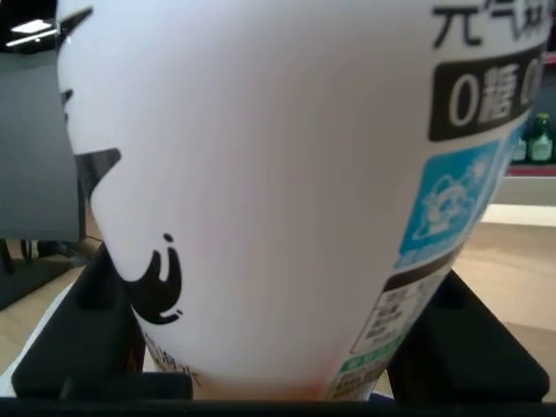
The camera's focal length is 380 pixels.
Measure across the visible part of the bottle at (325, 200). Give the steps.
Physical span ≈ 6.4 cm
Opposite edges: (91, 200), (490, 200)
Span in pixels = 490 - 91 = 399 px
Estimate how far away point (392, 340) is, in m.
0.07
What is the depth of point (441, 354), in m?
0.07
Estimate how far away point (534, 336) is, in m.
0.42
